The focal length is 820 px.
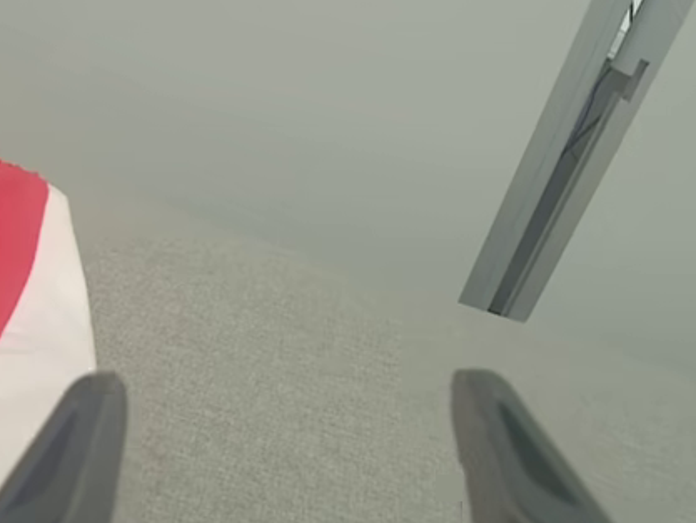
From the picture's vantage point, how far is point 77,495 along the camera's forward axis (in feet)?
0.26

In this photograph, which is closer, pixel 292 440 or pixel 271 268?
pixel 292 440

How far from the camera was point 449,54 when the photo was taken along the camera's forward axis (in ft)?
2.29

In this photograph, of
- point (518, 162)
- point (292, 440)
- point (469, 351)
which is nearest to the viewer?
point (292, 440)

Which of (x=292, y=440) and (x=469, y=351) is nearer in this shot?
(x=292, y=440)

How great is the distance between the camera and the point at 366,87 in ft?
2.33

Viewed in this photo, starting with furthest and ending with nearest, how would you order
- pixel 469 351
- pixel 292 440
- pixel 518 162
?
pixel 518 162 > pixel 469 351 > pixel 292 440

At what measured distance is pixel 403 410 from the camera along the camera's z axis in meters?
0.33

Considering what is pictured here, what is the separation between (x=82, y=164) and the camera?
754mm

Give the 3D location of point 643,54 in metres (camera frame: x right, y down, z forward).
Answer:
(0.239, -0.167, 0.696)

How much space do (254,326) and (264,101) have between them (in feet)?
1.31

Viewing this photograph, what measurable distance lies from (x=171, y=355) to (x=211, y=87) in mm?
450

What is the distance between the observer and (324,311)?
397 millimetres

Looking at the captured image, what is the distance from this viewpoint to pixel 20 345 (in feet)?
0.85

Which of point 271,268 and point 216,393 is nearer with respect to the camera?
point 216,393

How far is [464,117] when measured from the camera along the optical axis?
28.14 inches

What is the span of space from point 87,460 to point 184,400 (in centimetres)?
20.9

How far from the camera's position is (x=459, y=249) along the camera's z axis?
760mm

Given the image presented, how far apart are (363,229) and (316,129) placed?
10.1 cm

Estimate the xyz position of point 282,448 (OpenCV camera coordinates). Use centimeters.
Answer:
(-2.3, 6.6, 28.4)

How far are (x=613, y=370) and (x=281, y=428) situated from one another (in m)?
0.23

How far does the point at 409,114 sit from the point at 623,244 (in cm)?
22.8

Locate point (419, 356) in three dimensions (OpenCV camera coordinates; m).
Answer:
(0.033, 0.045, 0.382)
